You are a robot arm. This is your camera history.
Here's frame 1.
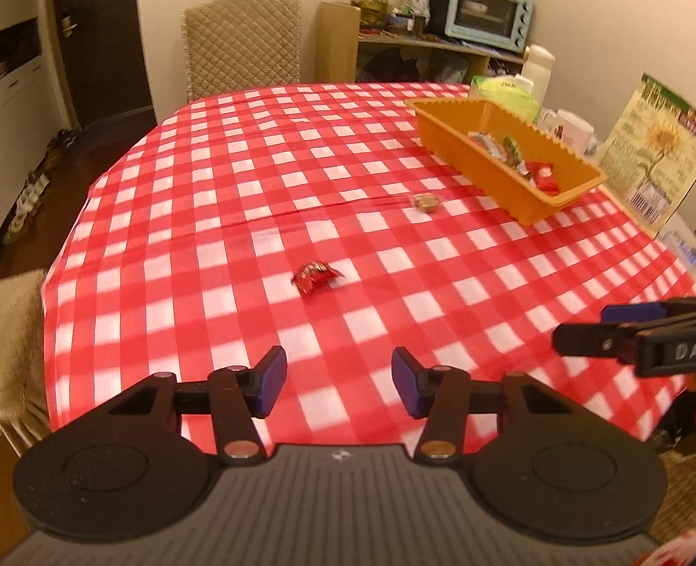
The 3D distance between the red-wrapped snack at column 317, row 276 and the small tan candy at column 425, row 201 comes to 16.7 cm.
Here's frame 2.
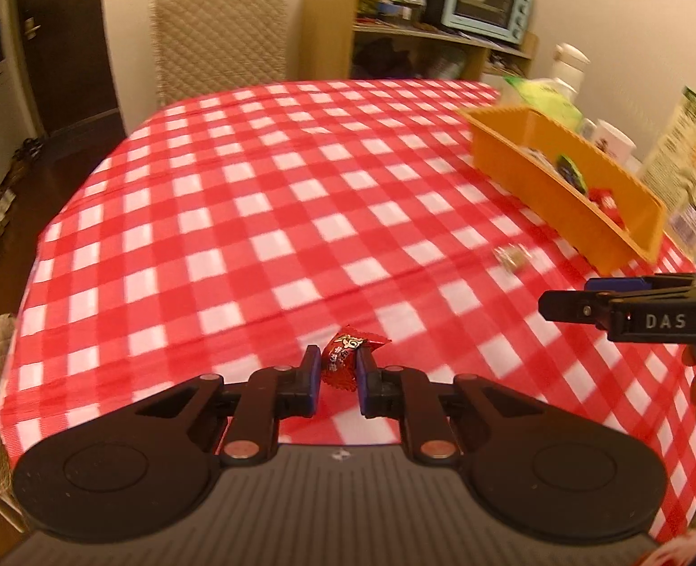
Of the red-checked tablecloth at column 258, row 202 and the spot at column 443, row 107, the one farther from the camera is the spot at column 443, row 107.
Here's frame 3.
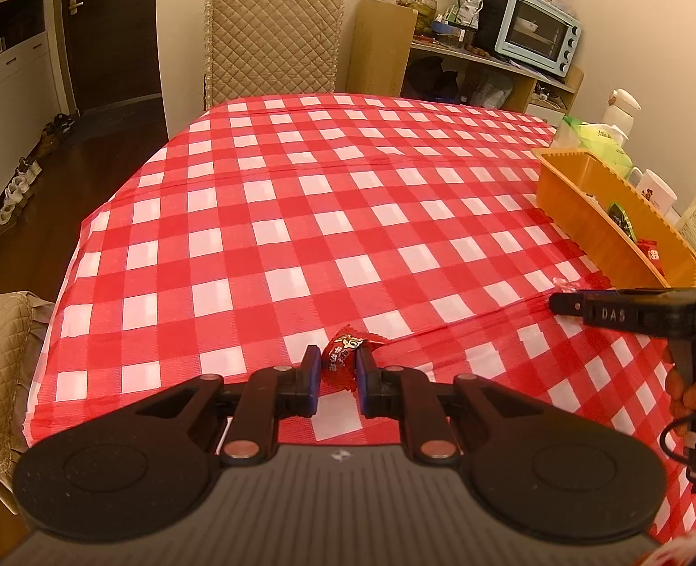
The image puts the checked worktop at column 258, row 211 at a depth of 28.6 cm.
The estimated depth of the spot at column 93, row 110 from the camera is 193.4 cm.
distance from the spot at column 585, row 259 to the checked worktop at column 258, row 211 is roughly 36.3 cm
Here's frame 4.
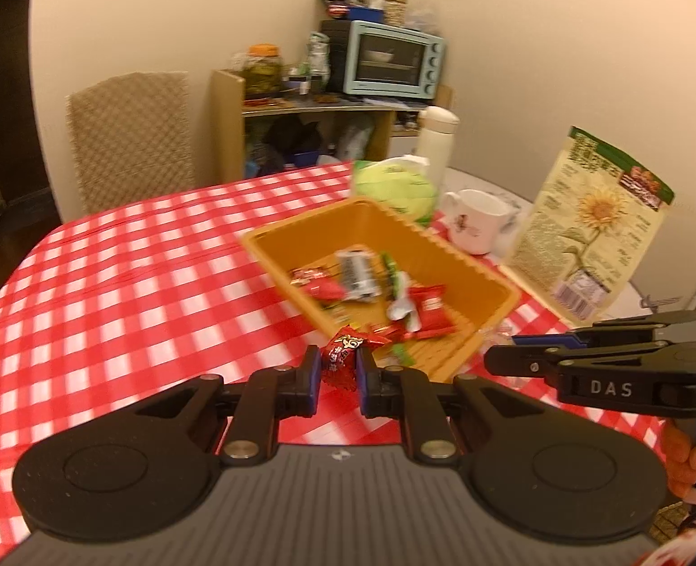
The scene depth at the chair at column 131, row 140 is 87.3 cm.
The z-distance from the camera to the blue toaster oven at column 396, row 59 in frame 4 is 113.2 cm.
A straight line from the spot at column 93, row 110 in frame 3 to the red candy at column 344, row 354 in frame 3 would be 315.4 cm long.
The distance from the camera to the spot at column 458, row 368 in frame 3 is 21.3 cm.
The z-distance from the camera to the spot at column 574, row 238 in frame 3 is 33.4 cm.
